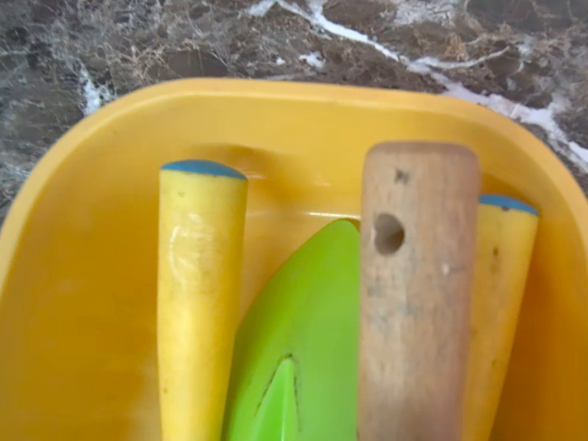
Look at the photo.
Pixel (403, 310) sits 0.066 metres from the camera.
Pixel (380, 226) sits 0.069 metres from the camera.
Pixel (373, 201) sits 0.069 metres from the camera.
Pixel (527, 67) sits 0.182 metres from the camera.
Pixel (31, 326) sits 0.130 metres from the camera.
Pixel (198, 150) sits 0.149 metres from the camera.
